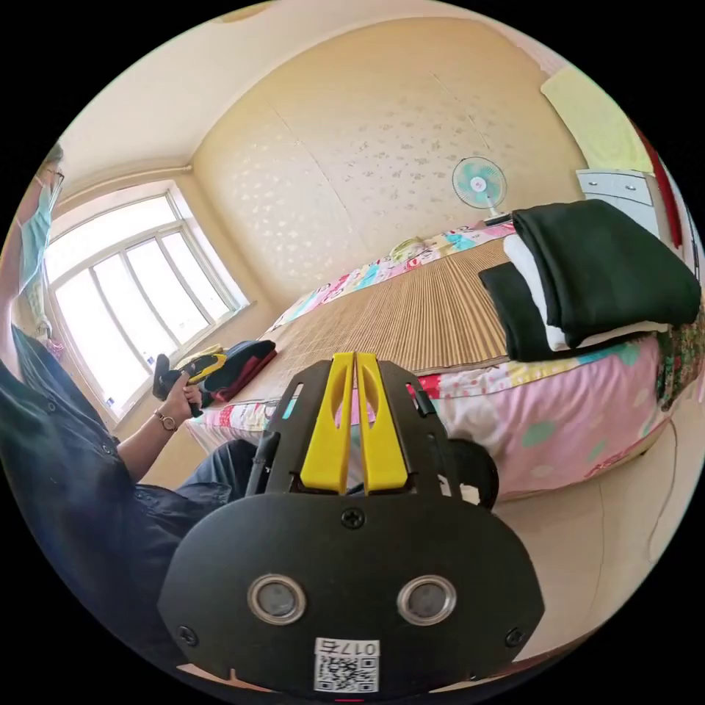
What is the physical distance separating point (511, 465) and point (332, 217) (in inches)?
82.91

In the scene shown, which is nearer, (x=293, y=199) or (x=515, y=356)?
(x=515, y=356)

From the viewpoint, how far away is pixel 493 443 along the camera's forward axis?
0.263m

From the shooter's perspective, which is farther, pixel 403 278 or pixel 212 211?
pixel 212 211

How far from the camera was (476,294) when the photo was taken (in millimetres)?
486

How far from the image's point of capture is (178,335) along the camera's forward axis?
1610 millimetres

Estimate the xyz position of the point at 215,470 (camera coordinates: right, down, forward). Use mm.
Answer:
(-420, 337, 494)

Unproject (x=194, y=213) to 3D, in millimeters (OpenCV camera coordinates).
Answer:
(-1879, -1741, 1619)

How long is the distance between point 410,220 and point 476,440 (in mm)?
1821

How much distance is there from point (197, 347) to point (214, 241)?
4.305ft

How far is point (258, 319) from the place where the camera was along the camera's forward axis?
2.209m

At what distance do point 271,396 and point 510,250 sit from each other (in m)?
0.770

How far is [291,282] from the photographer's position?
2218 millimetres

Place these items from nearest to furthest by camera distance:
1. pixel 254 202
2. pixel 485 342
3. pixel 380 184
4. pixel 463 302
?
pixel 485 342, pixel 463 302, pixel 380 184, pixel 254 202

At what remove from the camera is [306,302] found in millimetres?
1866

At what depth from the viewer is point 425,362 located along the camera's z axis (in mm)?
382

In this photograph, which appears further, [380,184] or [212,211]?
[212,211]

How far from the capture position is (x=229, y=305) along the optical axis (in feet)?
7.129

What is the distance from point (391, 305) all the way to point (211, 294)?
2.292m

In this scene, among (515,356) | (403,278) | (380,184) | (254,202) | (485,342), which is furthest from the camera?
(254,202)

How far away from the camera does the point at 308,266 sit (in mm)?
2048

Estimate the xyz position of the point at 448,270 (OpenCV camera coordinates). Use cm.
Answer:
(39.1, -36.5, 74.0)

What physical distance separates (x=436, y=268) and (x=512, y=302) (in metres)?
0.616
